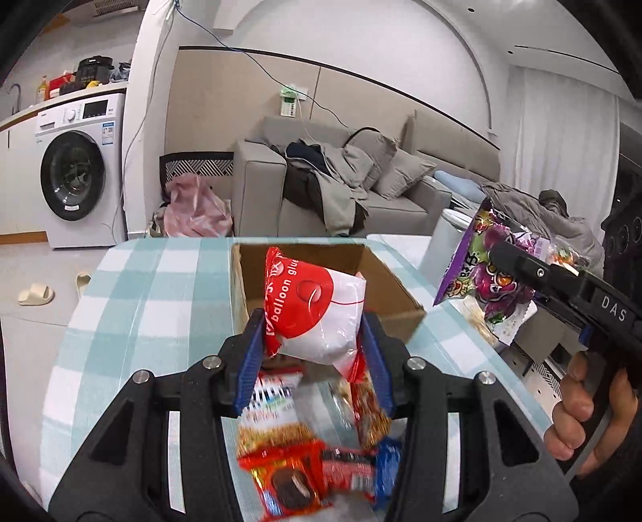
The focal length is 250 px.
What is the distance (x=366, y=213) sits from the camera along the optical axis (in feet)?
4.33

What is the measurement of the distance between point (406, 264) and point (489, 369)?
1.099 feet

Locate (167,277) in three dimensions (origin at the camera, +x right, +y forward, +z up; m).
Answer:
(-0.257, 0.375, -0.046)

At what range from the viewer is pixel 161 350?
253 mm

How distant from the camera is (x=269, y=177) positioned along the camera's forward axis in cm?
103.2

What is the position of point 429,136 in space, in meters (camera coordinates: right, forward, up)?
(1.098, 1.992, 1.096)

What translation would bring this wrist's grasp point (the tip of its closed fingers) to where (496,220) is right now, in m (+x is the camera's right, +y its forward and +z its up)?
(0.125, 0.005, 0.056)

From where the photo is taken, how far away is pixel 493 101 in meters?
2.13

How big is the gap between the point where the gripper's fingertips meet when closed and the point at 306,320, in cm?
2.1

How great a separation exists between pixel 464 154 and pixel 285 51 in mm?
2155

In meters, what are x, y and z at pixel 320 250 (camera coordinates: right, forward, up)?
(0.008, 0.354, 0.001)

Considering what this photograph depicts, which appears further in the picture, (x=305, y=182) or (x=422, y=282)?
(x=305, y=182)

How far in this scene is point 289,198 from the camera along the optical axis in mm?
1137

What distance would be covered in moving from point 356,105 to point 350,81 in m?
0.21

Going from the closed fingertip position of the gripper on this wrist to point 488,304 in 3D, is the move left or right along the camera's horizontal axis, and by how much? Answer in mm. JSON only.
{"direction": "right", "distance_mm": 115}

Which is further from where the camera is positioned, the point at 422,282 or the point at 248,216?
the point at 248,216

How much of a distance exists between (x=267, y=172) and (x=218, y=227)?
0.48 metres

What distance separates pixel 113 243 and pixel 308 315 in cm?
147.1

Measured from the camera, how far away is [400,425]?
182 millimetres

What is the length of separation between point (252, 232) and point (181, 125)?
1029 millimetres

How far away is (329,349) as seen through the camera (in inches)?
4.25

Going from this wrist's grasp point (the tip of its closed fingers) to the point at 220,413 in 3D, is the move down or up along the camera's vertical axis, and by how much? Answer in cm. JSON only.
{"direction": "down", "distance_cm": 1.8}

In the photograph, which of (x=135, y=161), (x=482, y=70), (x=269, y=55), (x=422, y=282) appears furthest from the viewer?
(x=482, y=70)

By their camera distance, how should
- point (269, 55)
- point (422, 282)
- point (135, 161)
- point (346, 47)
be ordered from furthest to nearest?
point (346, 47) > point (269, 55) > point (135, 161) > point (422, 282)

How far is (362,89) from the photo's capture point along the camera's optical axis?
1.68 metres

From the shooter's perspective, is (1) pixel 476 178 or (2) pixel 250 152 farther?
(1) pixel 476 178

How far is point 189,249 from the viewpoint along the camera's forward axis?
0.46 meters
